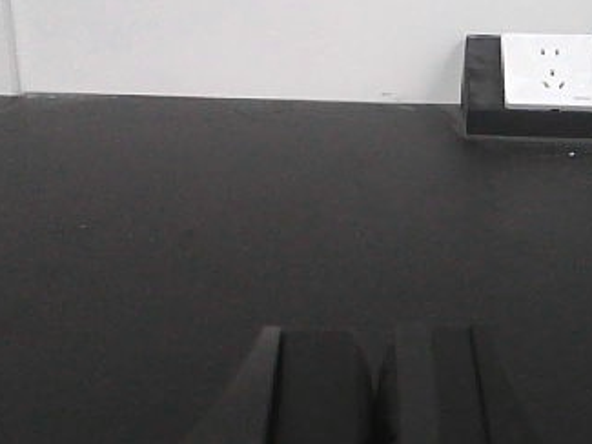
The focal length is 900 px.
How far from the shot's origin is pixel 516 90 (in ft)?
2.449

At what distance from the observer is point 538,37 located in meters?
0.781

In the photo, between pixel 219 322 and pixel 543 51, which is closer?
pixel 219 322

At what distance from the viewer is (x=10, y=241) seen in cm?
58.4

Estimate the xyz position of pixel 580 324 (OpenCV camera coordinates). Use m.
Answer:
(0.153, 0.055, 0.479)

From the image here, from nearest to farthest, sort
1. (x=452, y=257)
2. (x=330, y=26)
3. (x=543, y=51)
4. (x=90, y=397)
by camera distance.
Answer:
(x=90, y=397), (x=452, y=257), (x=543, y=51), (x=330, y=26)

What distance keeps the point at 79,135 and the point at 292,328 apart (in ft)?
1.163

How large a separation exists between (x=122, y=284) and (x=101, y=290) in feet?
0.042

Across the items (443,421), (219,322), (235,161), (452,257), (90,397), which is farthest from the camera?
(235,161)

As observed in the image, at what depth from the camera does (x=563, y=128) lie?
2.423ft

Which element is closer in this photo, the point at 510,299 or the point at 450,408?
the point at 450,408

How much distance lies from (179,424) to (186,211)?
230 millimetres

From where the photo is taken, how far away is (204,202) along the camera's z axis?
634 mm

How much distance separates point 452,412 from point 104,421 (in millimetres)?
344

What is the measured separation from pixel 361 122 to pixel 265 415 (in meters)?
0.700

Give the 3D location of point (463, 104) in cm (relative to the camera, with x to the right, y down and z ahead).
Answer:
(14.7, -10.2, 77.6)

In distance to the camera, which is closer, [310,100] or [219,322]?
[219,322]

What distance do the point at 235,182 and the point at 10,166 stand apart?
6.82 inches

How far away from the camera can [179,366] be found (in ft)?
1.491

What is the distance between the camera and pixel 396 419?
0.314 feet

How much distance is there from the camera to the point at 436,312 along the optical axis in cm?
49.5

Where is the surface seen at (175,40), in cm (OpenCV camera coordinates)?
(-11.0, -16.8, 84.3)

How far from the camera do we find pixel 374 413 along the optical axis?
101mm
